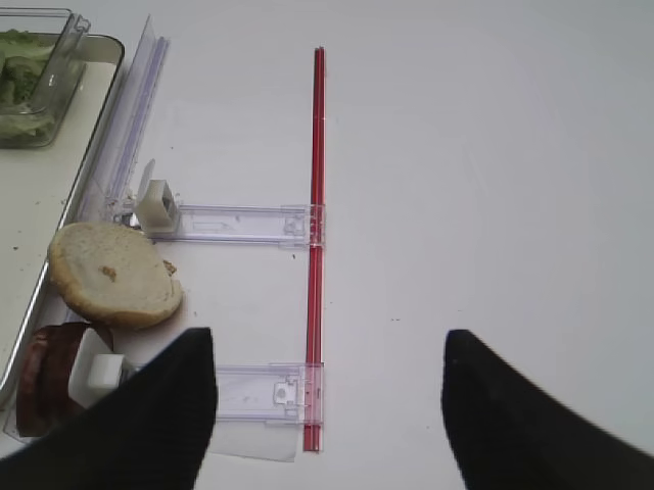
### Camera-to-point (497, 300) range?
Approximately 373 mm.

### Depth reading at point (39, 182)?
Approximately 411 mm.

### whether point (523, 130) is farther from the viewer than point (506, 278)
Yes.

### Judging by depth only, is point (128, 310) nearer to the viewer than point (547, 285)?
Yes.

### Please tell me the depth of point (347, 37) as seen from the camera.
Approximately 547 mm.

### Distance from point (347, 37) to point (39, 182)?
Approximately 337 mm.

